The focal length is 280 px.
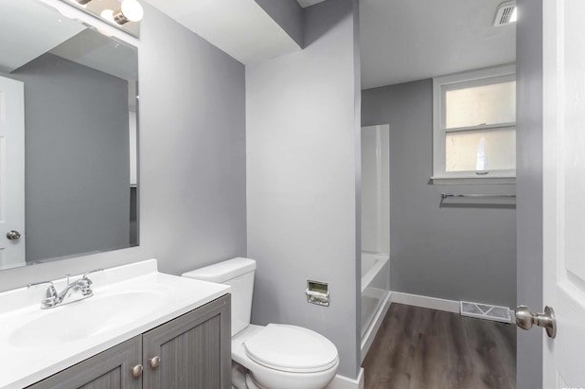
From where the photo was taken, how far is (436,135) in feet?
10.0

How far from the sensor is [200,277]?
153 cm

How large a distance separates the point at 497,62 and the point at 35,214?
3688 mm

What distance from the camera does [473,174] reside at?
115 inches

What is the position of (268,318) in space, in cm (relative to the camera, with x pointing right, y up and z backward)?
(-18, -91, -204)

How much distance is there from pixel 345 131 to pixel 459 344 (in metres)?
2.02

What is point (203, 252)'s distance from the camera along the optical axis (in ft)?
5.68

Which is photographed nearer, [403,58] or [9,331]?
[9,331]

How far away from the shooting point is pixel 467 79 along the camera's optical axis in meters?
2.96

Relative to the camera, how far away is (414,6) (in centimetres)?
191

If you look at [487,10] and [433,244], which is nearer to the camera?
[487,10]

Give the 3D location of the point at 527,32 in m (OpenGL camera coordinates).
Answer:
(0.74, 0.51, -0.90)

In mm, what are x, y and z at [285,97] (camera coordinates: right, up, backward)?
(-50, 681, -1972)

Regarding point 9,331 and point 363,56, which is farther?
point 363,56

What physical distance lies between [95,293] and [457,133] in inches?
134

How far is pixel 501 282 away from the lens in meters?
2.78

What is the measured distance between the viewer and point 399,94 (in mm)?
3217

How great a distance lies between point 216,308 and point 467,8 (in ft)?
8.00

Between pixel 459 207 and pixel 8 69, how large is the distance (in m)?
3.43

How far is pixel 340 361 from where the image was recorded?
5.89 ft

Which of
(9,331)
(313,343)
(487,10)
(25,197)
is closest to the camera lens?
(9,331)

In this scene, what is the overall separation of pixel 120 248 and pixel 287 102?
1.35m

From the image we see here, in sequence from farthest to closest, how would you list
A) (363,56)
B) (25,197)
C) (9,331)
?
(363,56) > (25,197) > (9,331)
